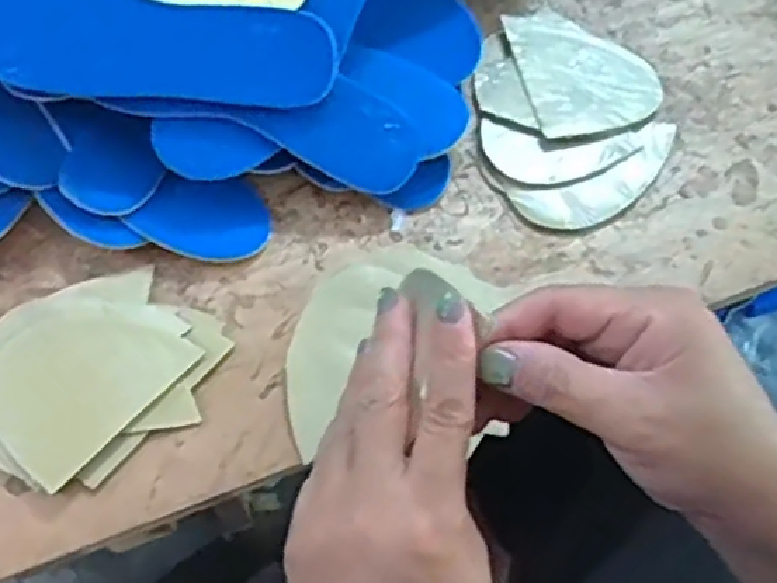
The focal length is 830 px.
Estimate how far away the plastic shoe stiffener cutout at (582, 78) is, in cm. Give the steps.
Edge pixels: (519, 77), (659, 78)
Real size ≈ 8.8 cm
Size in pixels = √((659 - 519)² + (78 - 77)²) = 140 px
Distance from the camera = focal length · real size / size in pixels = 830 · 8.8 / 140 = 52.2 cm
